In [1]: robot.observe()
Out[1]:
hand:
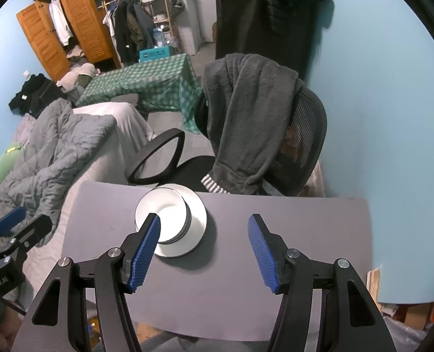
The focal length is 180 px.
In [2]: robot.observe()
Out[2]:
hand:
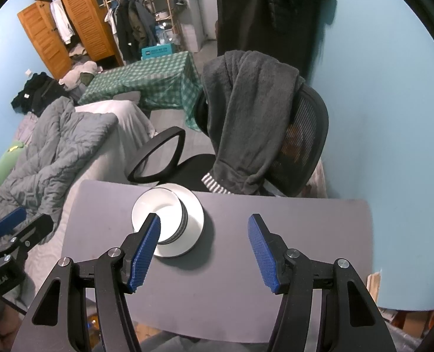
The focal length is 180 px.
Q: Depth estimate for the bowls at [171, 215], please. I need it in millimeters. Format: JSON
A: {"answer_mm": 321}
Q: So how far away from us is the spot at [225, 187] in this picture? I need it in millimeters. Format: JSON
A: {"answer_mm": 666}
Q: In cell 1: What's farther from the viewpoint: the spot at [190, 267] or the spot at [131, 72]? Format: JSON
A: {"answer": "spot at [131, 72]"}
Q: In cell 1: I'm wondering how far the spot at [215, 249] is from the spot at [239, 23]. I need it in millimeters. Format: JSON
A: {"answer_mm": 906}
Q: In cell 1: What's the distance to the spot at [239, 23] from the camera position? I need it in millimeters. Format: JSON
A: {"answer_mm": 616}
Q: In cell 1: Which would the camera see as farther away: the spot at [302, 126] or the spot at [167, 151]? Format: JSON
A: {"answer": "spot at [167, 151]"}
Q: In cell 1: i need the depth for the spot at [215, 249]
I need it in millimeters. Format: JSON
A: {"answer_mm": 395}
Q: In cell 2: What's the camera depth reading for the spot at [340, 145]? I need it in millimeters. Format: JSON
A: {"answer_mm": 586}
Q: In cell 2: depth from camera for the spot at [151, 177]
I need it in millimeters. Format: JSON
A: {"answer_mm": 700}
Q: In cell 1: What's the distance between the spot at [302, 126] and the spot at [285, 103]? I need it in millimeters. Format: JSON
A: {"answer_mm": 70}
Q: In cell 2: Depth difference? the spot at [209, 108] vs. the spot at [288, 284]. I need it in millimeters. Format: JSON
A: {"answer_mm": 481}
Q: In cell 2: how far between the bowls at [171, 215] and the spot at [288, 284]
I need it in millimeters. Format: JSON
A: {"answer_mm": 281}
